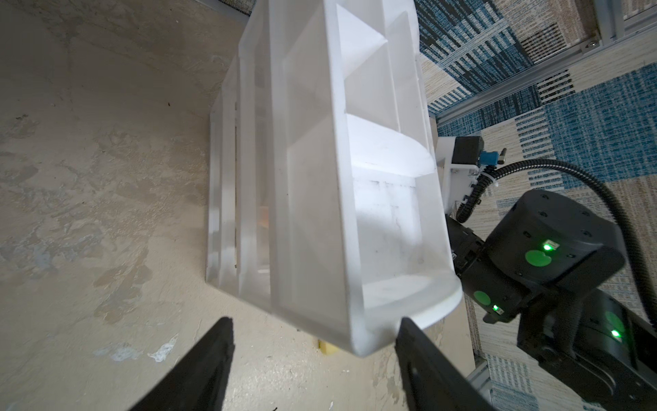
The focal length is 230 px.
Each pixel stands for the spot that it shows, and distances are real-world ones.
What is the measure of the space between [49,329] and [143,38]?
12.94 inches

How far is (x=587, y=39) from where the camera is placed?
0.538m

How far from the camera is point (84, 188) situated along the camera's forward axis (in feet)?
0.806

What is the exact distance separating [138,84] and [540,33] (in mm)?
801

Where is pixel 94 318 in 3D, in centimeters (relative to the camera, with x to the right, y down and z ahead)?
(-22.6, 11.3, 23.2)

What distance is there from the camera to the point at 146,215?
0.893 ft

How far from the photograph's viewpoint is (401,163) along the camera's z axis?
18.1 cm

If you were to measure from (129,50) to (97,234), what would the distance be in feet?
0.716

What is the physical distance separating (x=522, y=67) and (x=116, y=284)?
37.54 inches

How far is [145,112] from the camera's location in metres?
0.291

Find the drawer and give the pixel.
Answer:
(312, 213)

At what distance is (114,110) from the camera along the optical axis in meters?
0.273

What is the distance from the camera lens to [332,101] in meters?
0.101

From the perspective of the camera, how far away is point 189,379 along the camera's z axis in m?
0.064

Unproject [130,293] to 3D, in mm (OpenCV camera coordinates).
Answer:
(-205, 96, 251)

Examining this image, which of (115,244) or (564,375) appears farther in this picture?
(115,244)

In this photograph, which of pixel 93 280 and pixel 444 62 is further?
pixel 444 62

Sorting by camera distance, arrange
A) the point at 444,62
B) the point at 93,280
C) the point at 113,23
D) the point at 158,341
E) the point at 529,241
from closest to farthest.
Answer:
the point at 529,241, the point at 93,280, the point at 158,341, the point at 113,23, the point at 444,62
